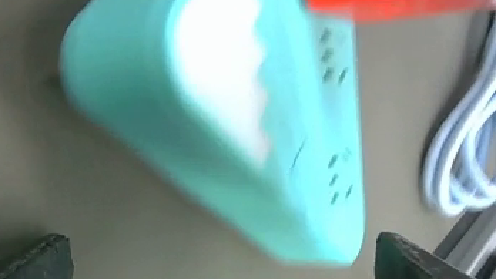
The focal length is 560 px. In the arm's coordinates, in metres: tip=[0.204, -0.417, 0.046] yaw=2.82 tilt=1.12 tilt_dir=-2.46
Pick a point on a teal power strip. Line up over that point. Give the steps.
Teal power strip: pixel (200, 60)
Where the gripper would land: (137, 237)
Error right in the image ≈ -0.021 m, ignoring height (the point only appears right of the landing spot because of the viewpoint)
Error up in the image ≈ 0.045 m
Image right, in the arm's axes = (cos(yaw), sin(yaw)) = (cos(2.82), sin(2.82)) = (-0.949, 0.316)
Image up, in the arm's axes = (-sin(yaw), cos(yaw)) = (-0.316, -0.949)
Move = error right × image right + error up × image up = -0.021 × (-0.949, 0.316) + 0.045 × (-0.316, -0.949) = (0.006, -0.049) m
New position = tip + move = (0.204, -0.417) + (0.006, -0.049) = (0.210, -0.466) m
Length of the move = √(0.006² + (-0.049)²) = 0.049 m
Lined up before moving (within 0.02 m)? 0.049 ≥ 0.02, so no
